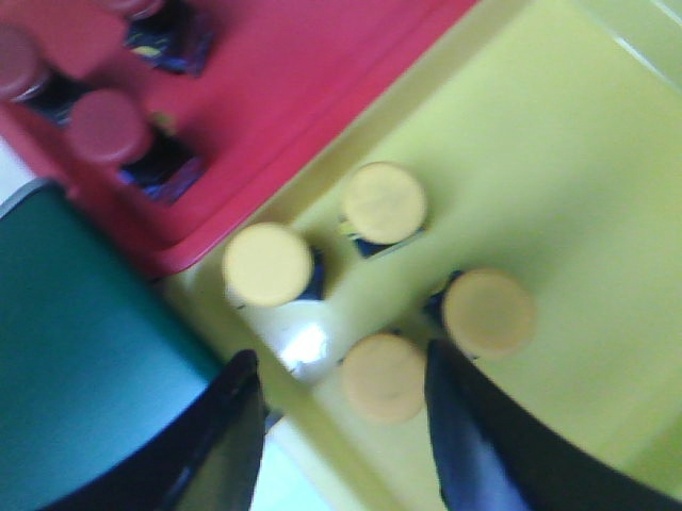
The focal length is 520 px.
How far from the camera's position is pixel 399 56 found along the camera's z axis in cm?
28.7

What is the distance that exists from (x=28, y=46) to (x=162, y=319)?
0.475 feet

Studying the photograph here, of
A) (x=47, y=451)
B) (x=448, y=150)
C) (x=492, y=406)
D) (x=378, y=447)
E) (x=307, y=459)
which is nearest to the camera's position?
(x=492, y=406)

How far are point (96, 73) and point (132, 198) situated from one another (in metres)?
0.084

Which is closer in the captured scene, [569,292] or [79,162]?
[569,292]

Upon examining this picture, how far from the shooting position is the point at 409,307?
298 mm

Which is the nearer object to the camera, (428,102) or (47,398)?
(47,398)

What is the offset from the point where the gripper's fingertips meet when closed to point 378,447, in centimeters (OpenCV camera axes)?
(1.9, 7.9, 17.0)

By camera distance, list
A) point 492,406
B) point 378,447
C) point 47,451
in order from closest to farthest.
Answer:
point 492,406 < point 47,451 < point 378,447

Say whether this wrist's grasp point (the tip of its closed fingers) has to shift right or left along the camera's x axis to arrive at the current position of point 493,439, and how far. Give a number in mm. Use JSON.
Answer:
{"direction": "right", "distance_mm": 19}

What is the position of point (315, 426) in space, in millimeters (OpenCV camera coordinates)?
(-12, 98, 282)

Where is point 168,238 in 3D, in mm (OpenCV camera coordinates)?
(-99, -3, 309)

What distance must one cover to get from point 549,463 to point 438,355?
37 millimetres

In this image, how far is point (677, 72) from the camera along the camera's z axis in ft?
0.999

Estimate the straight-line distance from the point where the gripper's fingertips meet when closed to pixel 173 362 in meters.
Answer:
0.140

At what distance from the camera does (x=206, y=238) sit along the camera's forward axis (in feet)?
0.917

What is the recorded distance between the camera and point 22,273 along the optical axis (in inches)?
9.45

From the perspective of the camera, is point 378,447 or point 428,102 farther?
point 428,102

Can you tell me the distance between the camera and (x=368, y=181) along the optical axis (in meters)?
0.233

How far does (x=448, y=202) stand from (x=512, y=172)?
41 millimetres

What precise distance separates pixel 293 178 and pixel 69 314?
0.412 feet

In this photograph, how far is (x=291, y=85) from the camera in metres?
0.322

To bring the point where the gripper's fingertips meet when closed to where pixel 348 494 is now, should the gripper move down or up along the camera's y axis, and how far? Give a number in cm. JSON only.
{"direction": "down", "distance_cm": 9.2}

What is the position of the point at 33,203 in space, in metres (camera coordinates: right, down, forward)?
(-0.141, -0.018, 0.246)

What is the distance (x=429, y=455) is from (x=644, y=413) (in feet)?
0.381

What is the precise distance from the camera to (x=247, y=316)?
0.301 m

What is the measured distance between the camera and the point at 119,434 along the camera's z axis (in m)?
0.229
